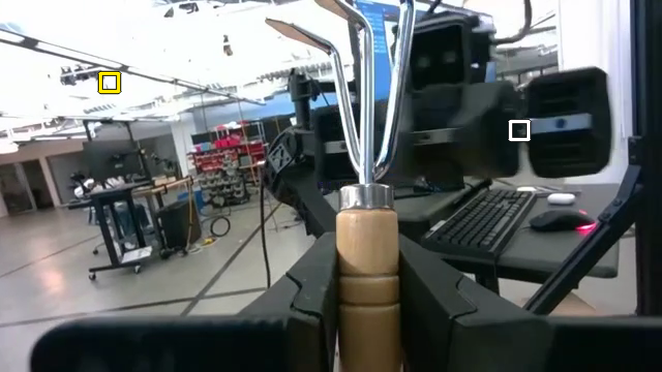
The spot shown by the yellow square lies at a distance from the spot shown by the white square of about 6.374 metres.
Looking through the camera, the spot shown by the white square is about 0.201 metres away.
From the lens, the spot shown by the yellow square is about 5.186 metres away.
